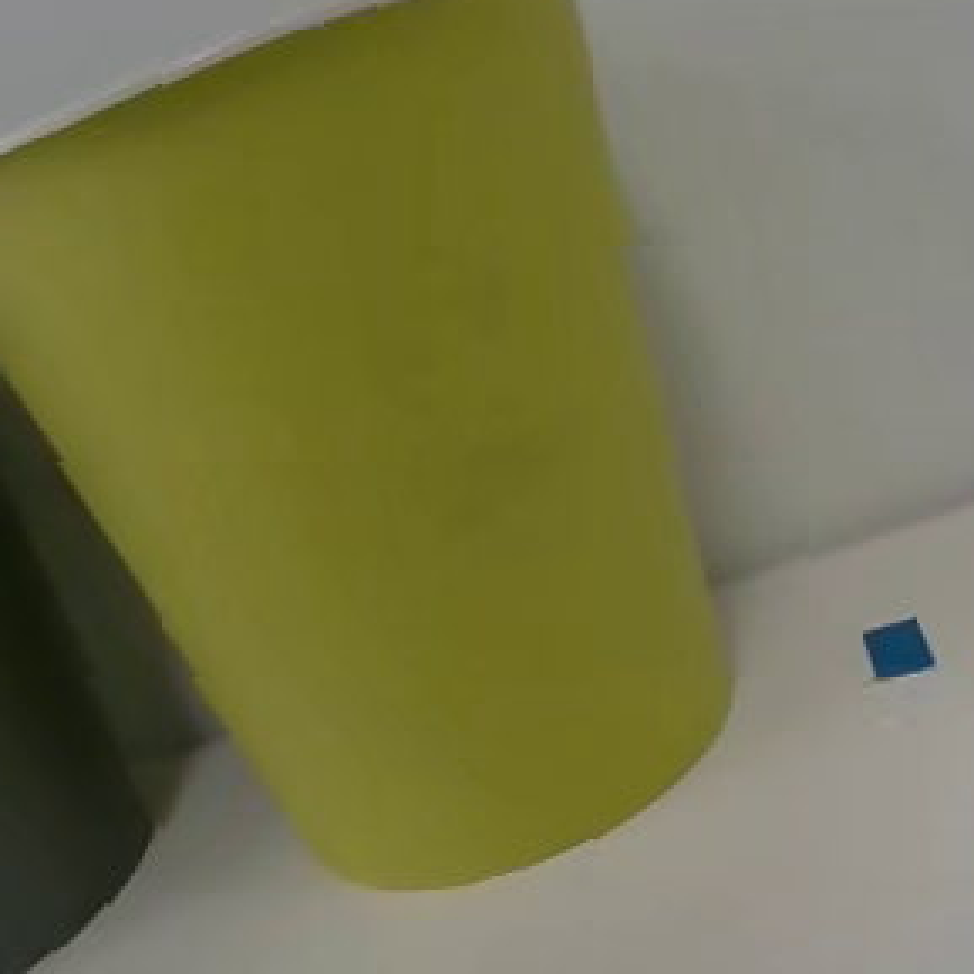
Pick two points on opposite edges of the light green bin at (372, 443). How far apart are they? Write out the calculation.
Real size ≈ 22.8 cm
Edges: (218, 61), (556, 855)
Apparent size = sqrt((556 - 218)^2 + (855 - 61)^2) = 863 px
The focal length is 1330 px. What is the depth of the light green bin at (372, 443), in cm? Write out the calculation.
Distance from the camera = focal length * real size / apparent size = 1330 * 22.8 / 863 = 35.1 cm
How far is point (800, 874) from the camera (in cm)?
34.4
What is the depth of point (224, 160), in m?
0.297
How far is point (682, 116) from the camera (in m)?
0.467
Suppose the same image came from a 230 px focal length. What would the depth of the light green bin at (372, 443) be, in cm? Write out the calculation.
Distance from the camera = focal length * real size / apparent size = 230 * 22.8 / 863 = 6.1 cm
